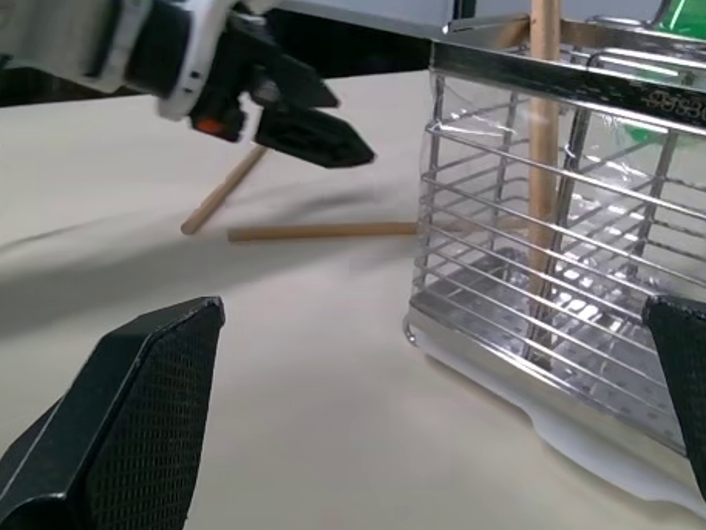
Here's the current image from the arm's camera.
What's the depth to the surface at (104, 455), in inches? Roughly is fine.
I'd say 2 in.
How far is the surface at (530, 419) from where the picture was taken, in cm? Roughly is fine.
Estimated at 26 cm.
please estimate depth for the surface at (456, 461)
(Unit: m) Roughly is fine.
Maybe 0.24 m.
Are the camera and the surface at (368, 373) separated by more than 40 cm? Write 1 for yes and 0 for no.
0
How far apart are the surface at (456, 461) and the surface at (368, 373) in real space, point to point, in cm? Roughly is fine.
About 6 cm, straight-line.
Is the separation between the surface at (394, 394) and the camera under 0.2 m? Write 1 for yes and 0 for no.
0
